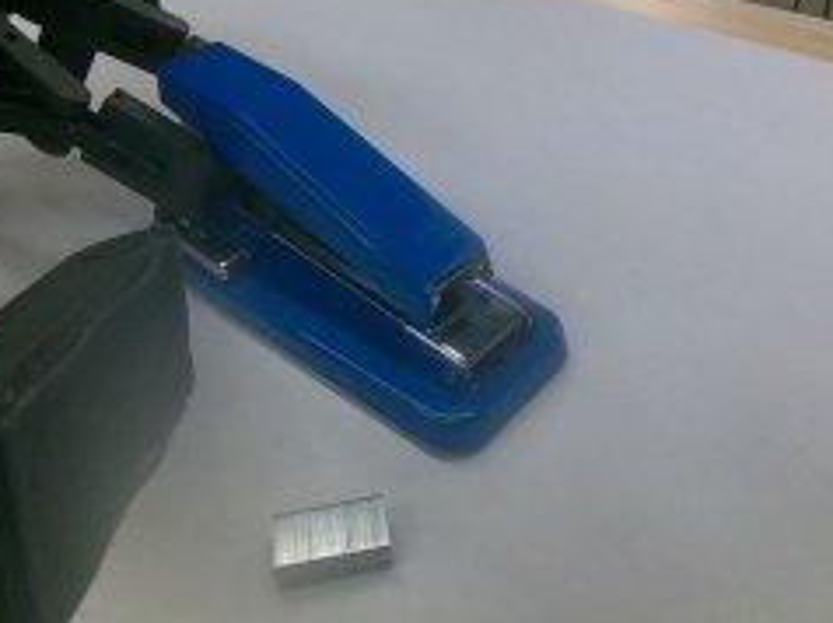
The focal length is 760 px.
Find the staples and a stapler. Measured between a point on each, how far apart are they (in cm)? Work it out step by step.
Staples: pixel (330, 533), depth ≈ 15.7 cm
Stapler: pixel (355, 250), depth ≈ 18.7 cm
Gap in the image plane ≈ 5.7 cm
Depth gap = 18.7 - 15.7 = 3.0 cm
Total distance = sqrt(gap in the image plane^2 + depth gap^2) = sqrt(5.7^2 + 3.0^2) = 6.4 cm
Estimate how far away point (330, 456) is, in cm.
18.0
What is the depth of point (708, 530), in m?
0.162
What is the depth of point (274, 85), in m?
0.214
